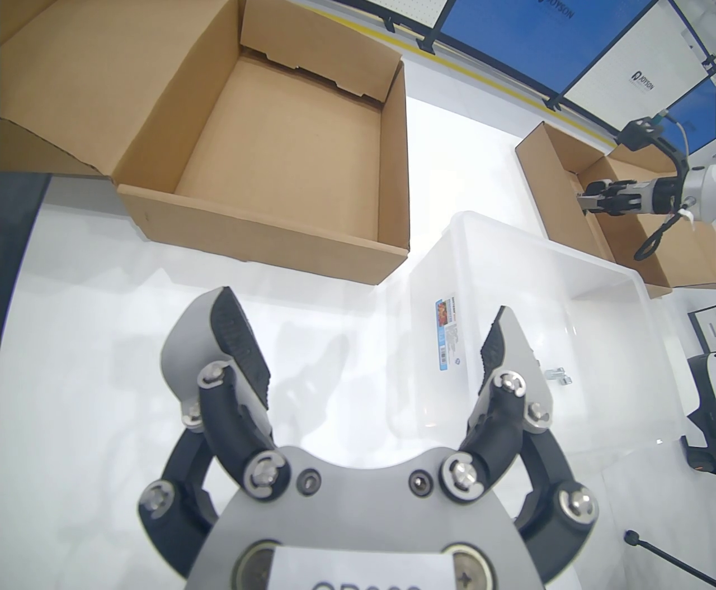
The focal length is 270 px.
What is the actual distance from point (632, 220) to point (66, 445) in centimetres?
82.5

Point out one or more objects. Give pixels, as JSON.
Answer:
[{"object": "clear bin", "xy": [536, 242]}]

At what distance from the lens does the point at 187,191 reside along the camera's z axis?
254 mm

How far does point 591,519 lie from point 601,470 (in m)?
0.424

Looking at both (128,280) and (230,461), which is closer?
(230,461)

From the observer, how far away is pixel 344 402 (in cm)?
23.2

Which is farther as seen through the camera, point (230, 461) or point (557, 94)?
point (557, 94)

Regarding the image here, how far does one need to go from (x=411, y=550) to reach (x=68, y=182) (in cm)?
34.9

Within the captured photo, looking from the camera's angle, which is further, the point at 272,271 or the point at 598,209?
the point at 598,209

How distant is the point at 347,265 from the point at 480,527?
0.204 meters

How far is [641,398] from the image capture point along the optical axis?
0.291 metres

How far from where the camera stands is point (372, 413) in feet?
0.778

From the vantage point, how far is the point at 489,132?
1.635 ft

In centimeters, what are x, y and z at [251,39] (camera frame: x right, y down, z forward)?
(-13.0, -33.2, 32.3)

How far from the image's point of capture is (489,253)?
27.5cm

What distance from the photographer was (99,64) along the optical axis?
0.205 meters

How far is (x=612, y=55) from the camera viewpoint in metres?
1.897

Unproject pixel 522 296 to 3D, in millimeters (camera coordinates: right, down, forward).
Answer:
(233, 0, 360)
